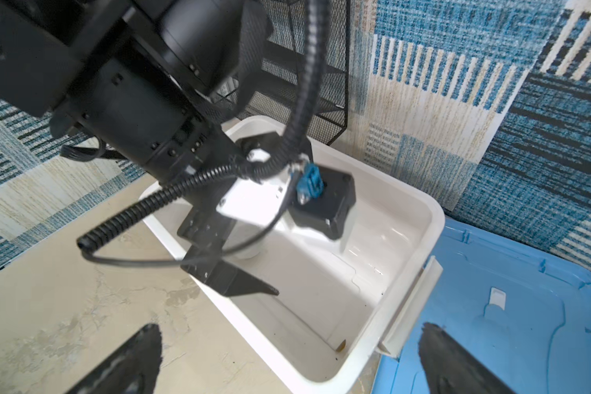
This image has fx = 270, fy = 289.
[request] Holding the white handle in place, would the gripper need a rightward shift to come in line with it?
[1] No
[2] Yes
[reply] 2
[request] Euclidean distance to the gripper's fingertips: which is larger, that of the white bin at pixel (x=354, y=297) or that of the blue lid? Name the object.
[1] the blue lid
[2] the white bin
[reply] 1
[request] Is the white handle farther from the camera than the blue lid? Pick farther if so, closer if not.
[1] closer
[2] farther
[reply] 1
